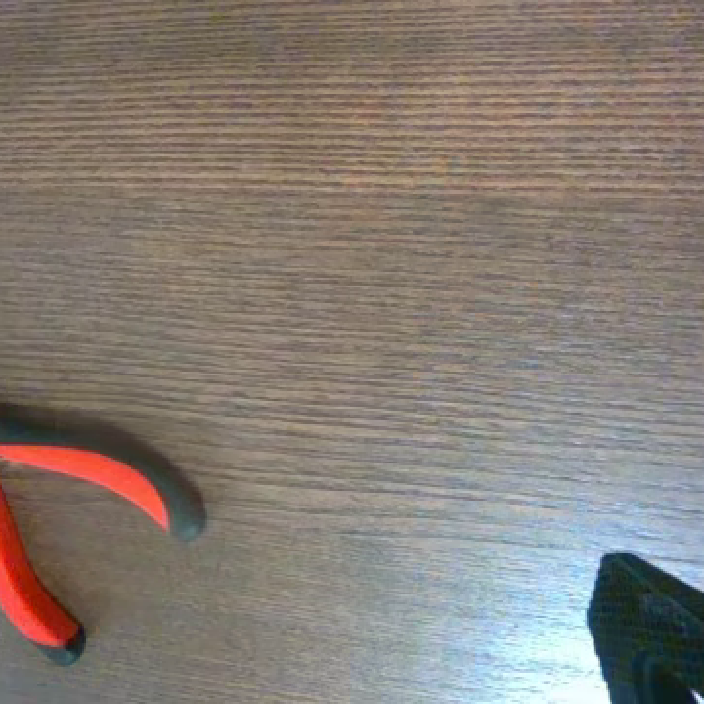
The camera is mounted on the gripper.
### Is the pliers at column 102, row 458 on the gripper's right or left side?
left

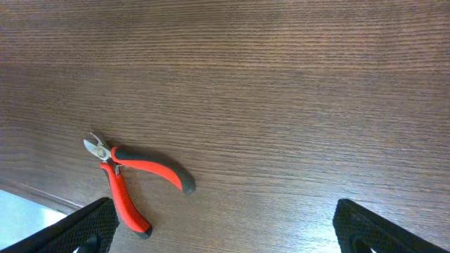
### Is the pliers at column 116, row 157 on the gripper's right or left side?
left

